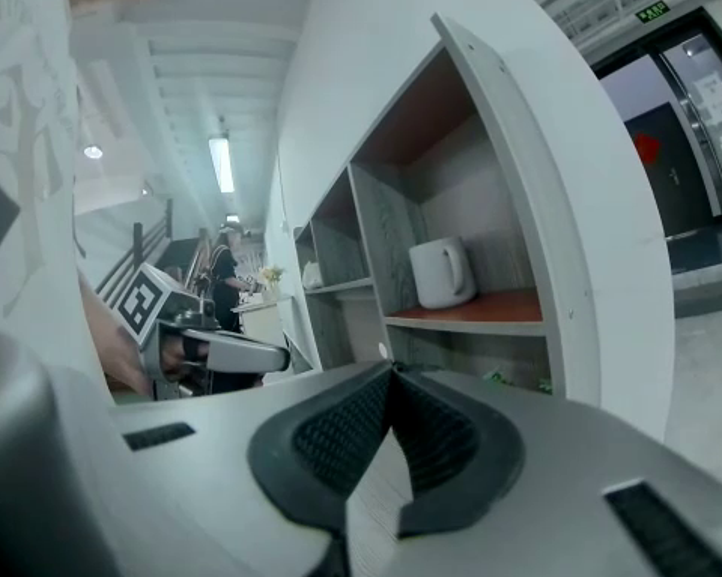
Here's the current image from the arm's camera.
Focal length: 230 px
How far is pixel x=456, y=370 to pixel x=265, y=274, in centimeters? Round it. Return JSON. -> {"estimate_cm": 187}
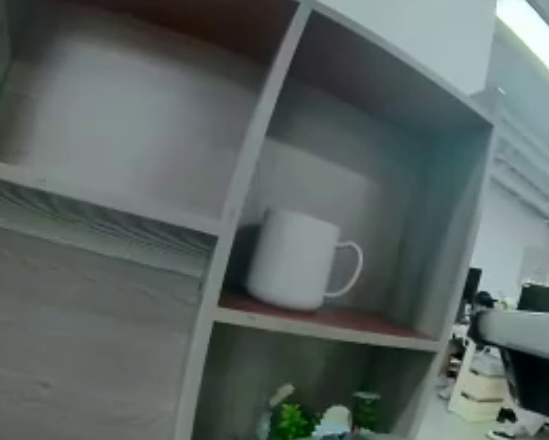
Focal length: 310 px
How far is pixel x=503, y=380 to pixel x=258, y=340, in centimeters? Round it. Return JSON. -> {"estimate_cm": 297}
